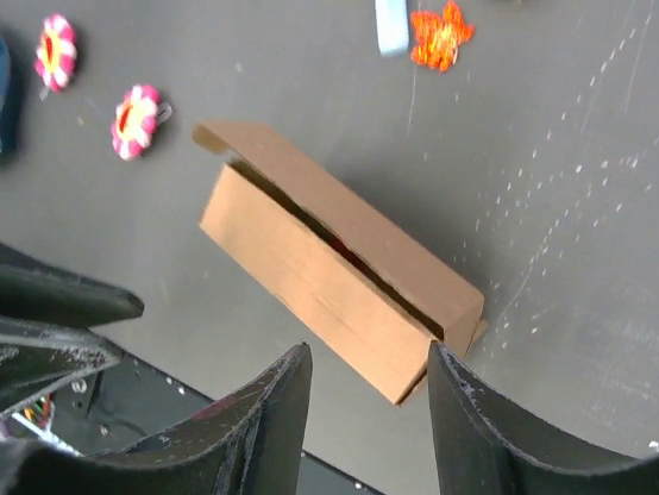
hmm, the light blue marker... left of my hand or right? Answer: It's right for the light blue marker.
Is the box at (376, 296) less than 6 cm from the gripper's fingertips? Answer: No
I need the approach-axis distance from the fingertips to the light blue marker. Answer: Close to 28.6 cm.
